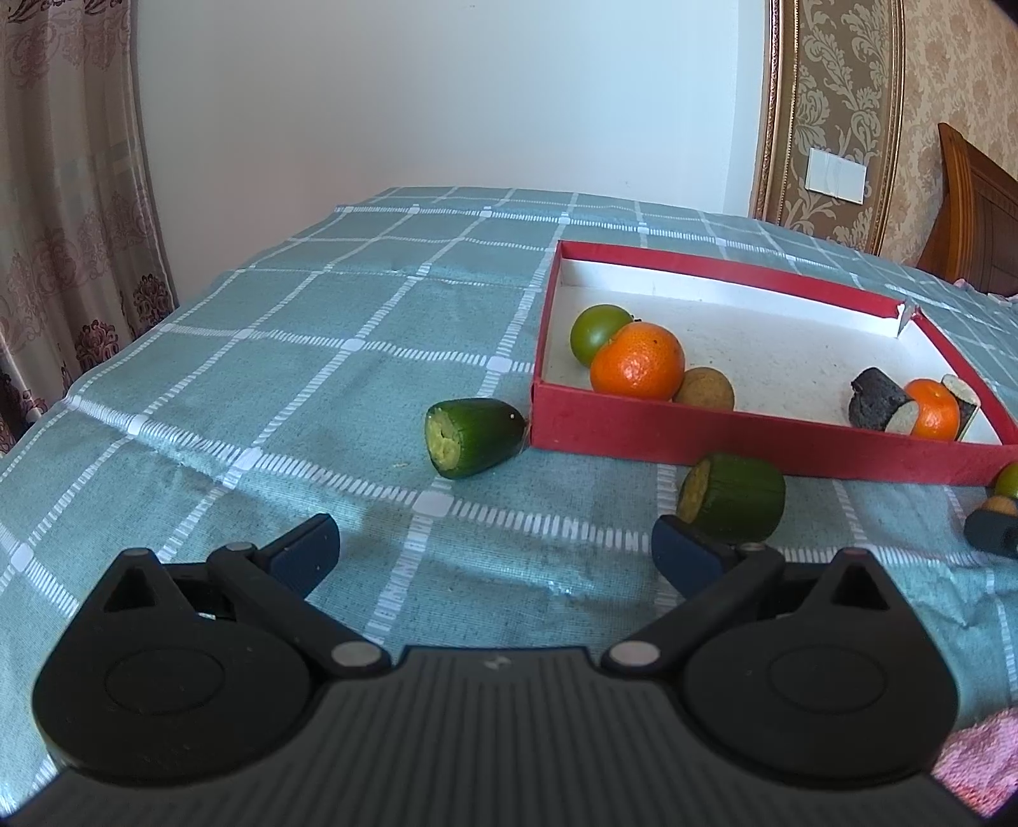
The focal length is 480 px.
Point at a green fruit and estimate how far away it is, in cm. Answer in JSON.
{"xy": [599, 322], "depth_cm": 23.0}
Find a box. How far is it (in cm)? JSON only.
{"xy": [789, 340], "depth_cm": 28.4}
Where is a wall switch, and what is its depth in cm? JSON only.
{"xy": [835, 176], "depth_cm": 70.4}
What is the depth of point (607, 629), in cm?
13.4
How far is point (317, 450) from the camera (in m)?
0.198
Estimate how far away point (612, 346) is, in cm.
19.8
